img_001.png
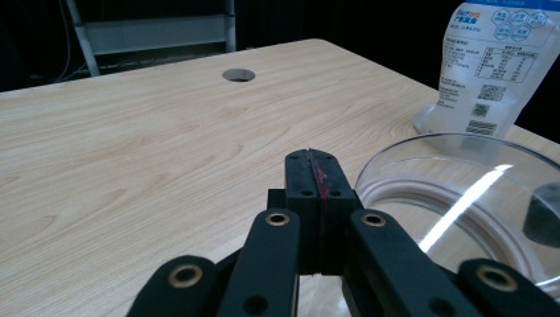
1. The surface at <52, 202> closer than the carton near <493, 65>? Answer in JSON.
{"result": true}
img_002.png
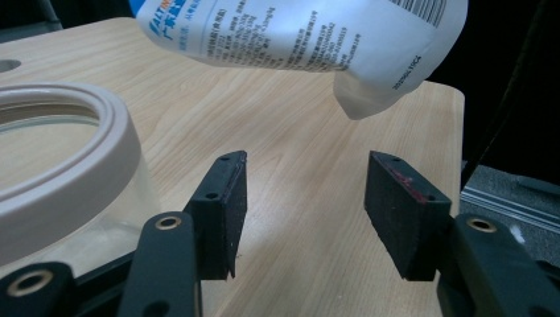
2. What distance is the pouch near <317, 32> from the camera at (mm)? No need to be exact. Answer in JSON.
{"result_mm": 127}
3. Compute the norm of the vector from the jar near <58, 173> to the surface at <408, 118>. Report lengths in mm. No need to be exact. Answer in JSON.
{"result_mm": 289}
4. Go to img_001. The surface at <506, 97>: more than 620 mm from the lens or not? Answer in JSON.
{"result": false}
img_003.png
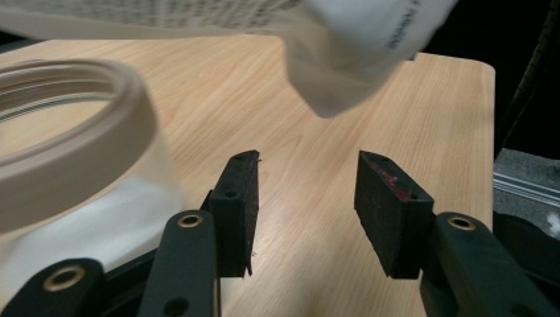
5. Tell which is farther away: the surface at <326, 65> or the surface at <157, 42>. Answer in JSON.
{"result": "surface at <157, 42>"}
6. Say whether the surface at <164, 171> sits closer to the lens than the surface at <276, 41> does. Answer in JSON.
{"result": true}
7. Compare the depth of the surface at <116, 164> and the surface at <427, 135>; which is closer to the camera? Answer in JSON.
{"result": "surface at <116, 164>"}
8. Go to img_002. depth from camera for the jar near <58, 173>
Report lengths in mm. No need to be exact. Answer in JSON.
{"result_mm": 77}
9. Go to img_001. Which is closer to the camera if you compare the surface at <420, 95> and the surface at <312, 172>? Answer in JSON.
{"result": "surface at <312, 172>"}
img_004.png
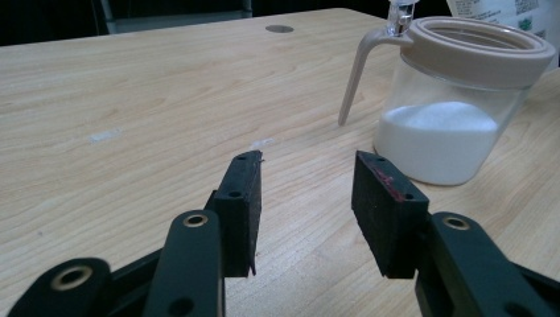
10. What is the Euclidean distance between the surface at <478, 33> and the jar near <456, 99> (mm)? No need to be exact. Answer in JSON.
{"result_mm": 67}
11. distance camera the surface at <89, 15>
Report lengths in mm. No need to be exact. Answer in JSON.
{"result_mm": 1337}
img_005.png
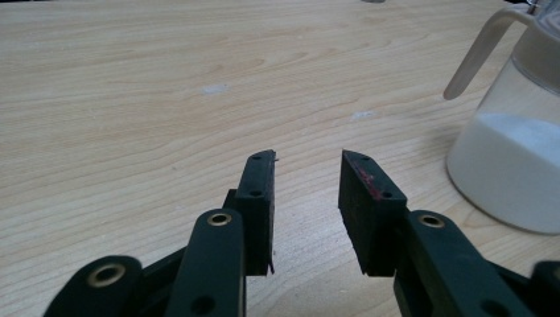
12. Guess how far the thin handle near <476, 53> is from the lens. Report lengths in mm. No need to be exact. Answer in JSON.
{"result_mm": 185}
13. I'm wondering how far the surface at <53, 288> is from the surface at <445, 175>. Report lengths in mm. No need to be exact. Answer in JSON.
{"result_mm": 223}
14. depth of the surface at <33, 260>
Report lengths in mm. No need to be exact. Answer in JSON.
{"result_mm": 132}
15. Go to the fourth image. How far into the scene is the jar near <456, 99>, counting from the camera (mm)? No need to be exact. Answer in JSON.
{"result_mm": 165}
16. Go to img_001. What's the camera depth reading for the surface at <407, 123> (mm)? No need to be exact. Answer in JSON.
{"result_mm": 451}
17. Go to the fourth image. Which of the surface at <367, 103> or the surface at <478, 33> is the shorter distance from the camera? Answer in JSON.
{"result": "surface at <478, 33>"}
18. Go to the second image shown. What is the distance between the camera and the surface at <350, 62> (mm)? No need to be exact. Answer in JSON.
{"result_mm": 135}
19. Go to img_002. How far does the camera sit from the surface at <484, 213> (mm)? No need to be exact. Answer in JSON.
{"result_mm": 1026}
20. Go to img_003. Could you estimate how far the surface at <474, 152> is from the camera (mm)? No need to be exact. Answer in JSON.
{"result_mm": 208}
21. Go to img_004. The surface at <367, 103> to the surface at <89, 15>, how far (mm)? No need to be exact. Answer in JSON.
{"result_mm": 1565}
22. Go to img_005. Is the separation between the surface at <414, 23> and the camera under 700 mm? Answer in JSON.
{"result": true}
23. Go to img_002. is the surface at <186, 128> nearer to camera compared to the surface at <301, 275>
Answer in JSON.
{"result": false}
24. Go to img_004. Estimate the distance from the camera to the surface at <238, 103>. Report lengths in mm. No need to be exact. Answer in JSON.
{"result_mm": 279}
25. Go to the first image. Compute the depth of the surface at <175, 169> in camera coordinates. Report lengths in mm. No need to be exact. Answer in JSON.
{"result_mm": 267}
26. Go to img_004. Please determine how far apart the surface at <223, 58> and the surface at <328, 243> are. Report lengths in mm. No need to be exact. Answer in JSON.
{"result_mm": 291}
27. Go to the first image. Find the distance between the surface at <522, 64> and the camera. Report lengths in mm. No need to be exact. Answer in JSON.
{"result_mm": 250}
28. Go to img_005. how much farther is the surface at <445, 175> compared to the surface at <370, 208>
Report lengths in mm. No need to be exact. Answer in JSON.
{"result_mm": 113}
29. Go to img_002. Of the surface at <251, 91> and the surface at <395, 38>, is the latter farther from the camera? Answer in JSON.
{"result": false}
